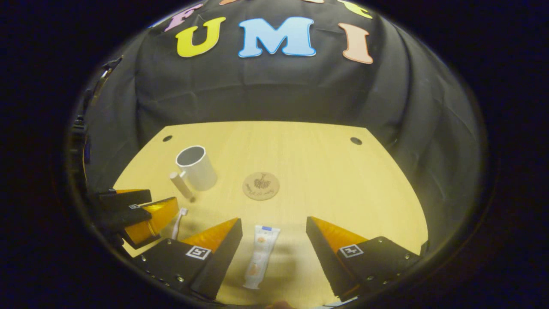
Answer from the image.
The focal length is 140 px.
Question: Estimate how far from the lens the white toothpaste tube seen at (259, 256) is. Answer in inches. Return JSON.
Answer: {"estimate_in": 7.2}

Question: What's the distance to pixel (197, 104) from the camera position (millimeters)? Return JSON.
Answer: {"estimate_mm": 628}

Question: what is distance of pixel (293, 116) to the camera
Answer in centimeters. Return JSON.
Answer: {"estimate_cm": 65.2}

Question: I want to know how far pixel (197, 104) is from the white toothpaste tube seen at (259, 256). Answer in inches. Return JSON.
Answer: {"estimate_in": 31.9}

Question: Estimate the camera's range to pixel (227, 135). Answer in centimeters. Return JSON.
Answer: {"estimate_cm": 55.2}

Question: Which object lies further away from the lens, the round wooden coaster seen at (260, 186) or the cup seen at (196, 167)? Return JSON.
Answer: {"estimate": "round wooden coaster"}

